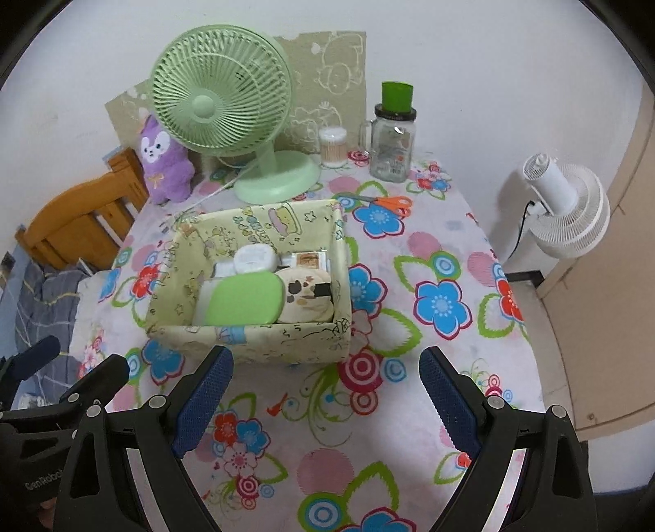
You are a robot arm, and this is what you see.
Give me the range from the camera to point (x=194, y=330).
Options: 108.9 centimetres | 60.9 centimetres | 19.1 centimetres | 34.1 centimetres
19.1 centimetres
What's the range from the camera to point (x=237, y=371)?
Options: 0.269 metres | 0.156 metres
0.269 metres
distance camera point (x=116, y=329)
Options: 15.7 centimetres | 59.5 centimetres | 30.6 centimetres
30.6 centimetres
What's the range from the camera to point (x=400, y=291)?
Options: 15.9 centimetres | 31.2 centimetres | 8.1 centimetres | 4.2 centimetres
31.2 centimetres
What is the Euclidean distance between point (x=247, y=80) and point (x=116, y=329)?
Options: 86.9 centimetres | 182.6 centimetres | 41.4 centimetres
41.4 centimetres
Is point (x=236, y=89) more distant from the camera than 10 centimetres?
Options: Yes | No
Yes
